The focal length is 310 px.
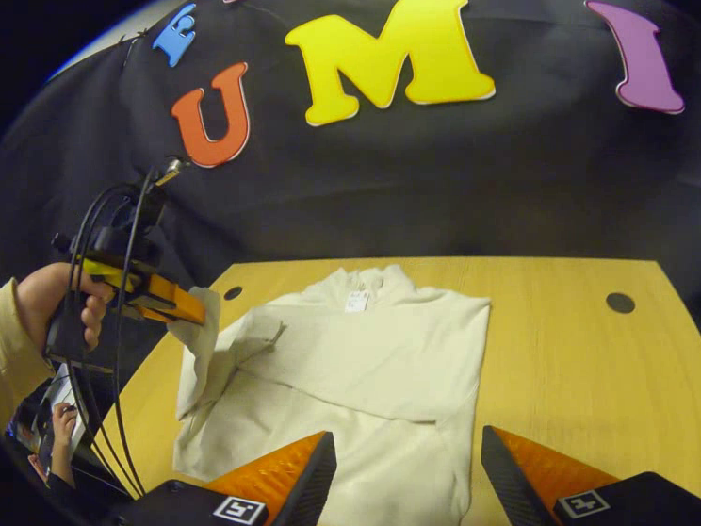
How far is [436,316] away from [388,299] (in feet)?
0.353

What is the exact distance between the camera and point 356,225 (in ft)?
2.272

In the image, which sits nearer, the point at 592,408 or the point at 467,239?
the point at 592,408

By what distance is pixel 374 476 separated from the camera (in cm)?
25.3

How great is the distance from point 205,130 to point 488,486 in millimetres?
961

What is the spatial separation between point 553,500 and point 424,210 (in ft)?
1.975

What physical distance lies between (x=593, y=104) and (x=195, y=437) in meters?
0.923

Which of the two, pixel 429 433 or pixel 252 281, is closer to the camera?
pixel 429 433

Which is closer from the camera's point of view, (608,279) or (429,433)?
(429,433)

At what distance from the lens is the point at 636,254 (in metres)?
0.443

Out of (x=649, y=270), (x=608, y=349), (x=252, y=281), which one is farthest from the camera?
(x=252, y=281)

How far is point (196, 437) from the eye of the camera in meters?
0.364

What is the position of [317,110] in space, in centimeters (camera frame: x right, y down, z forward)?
(-8.1, -35.5, 54.9)

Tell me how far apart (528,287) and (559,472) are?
49.3 centimetres

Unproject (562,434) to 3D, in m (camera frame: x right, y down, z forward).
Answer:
(0.234, 0.218, 0.227)

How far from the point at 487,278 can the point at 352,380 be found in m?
0.339

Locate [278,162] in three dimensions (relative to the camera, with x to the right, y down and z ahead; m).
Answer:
(-0.174, -0.265, 0.658)

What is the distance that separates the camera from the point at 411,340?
1.439 feet

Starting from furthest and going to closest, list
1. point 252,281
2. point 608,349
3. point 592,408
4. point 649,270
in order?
point 252,281 > point 649,270 > point 608,349 > point 592,408

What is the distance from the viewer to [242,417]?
1.229 feet

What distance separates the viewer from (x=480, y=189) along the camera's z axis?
1.751 feet

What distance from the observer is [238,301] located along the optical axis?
0.709 metres

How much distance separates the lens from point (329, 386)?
400 mm
